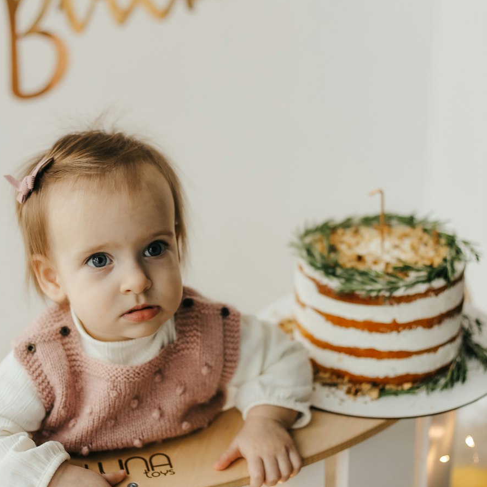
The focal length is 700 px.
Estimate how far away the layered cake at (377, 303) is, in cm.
99.8
